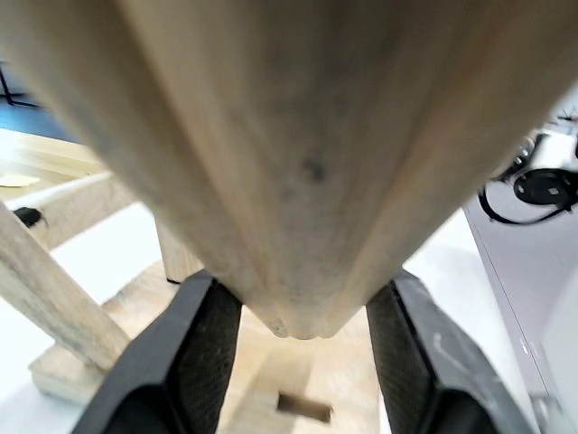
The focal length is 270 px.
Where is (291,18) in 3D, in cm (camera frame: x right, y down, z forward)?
(-0.1, -2.2, 2.8)

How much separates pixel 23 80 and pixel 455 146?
2.18 inches

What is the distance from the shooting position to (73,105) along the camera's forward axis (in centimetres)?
3.5

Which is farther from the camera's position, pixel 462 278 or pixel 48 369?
pixel 462 278

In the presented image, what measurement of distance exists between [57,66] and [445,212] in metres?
0.059

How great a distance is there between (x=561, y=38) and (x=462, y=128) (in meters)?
0.013

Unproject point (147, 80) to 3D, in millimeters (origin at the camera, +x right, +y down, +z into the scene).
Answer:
(-19, -20, 34)

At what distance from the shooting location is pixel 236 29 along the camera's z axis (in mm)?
29

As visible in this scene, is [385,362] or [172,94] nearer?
[172,94]

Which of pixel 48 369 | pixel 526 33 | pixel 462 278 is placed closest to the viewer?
pixel 526 33

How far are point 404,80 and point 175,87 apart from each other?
1.09 inches

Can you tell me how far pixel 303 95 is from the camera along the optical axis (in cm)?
3.2

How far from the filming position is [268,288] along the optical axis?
2.78 inches

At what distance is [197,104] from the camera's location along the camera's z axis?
0.116 ft

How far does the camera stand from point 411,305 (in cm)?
6.4

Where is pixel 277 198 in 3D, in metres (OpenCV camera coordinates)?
(-0.003, -0.006, 0.043)

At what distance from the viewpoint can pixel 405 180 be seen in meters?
0.043

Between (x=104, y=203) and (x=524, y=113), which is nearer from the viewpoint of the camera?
(x=524, y=113)

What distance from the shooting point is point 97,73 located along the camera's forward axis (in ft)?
0.109

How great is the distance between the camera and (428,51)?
0.099 ft

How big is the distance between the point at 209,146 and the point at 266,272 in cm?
3.3

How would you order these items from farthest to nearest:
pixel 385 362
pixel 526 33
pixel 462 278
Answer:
1. pixel 462 278
2. pixel 385 362
3. pixel 526 33

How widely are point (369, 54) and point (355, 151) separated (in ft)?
0.037
